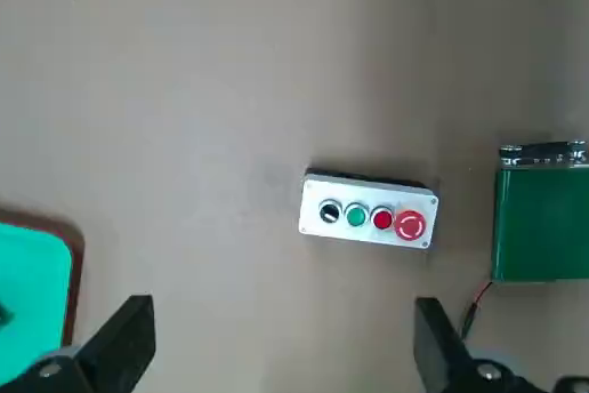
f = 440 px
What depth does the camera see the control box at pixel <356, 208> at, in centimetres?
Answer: ~55 cm.
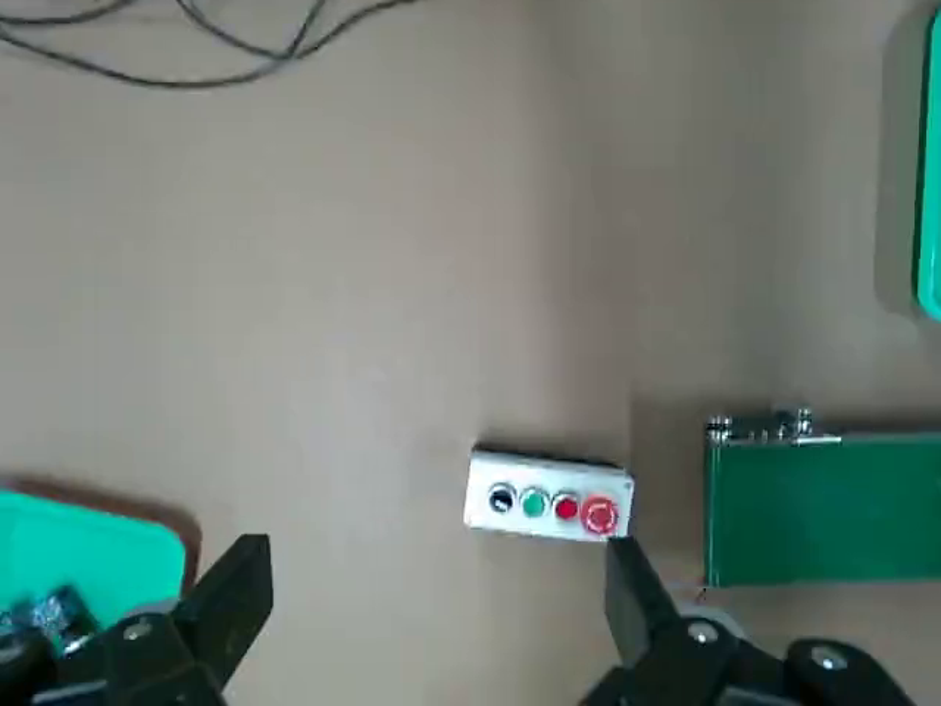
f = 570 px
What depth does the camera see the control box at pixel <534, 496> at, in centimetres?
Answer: ~58 cm.
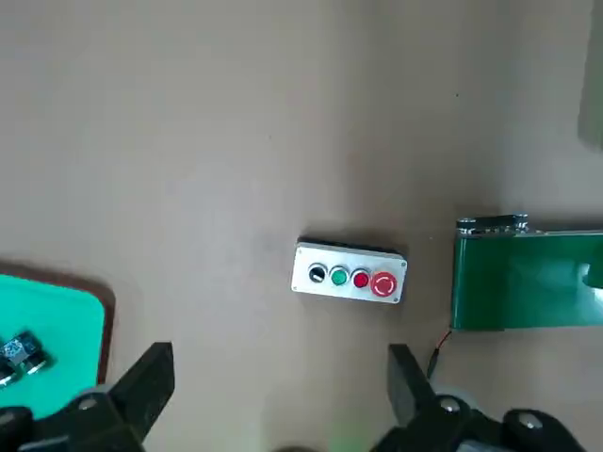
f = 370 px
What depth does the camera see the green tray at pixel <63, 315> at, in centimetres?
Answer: ~63 cm.
